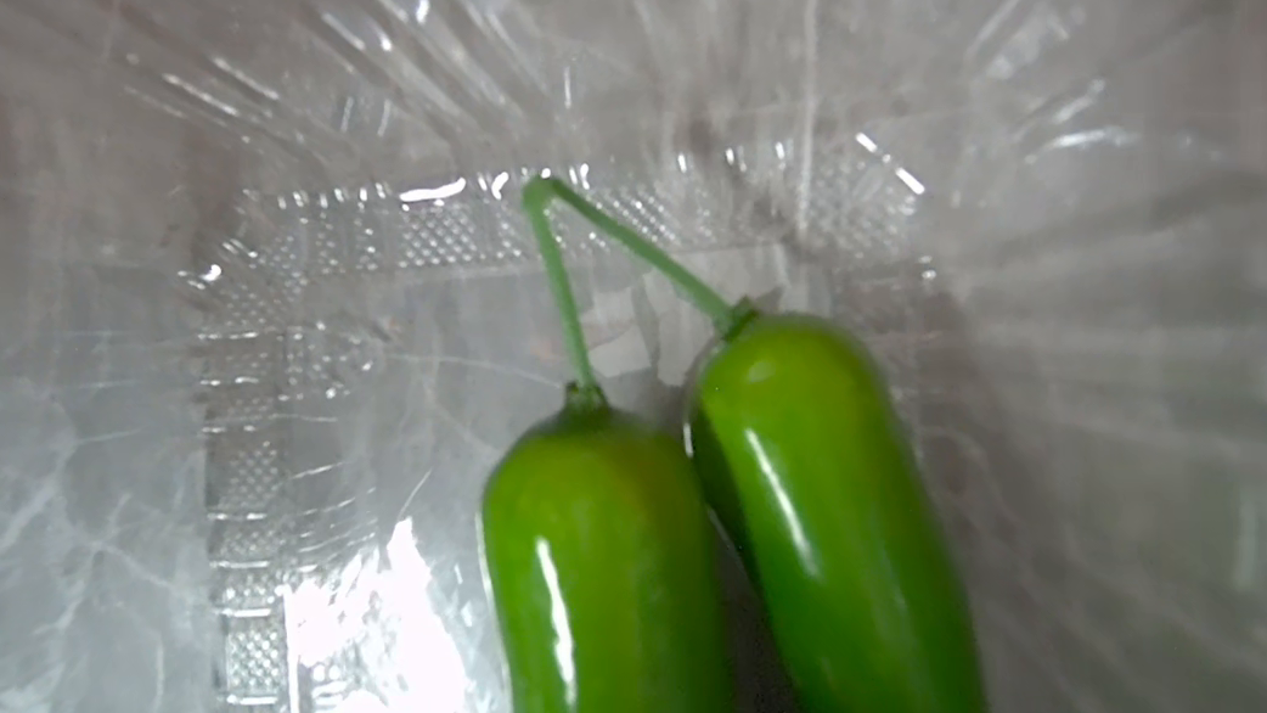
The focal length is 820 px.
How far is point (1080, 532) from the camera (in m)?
0.094
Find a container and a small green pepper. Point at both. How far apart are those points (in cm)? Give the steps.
Container: at (1163, 4), depth ≈ 9.3 cm
Small green pepper: at (806, 465), depth ≈ 8.1 cm
Gap across the image ≈ 6.4 cm
Depth gap = 9.3 − 8.1 = 1.2 cm
Total distance = √(gap across the image² + depth gap²) = √(6.4² + 1.2²) = 6.5 cm
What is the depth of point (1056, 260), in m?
0.095
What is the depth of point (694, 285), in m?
0.102
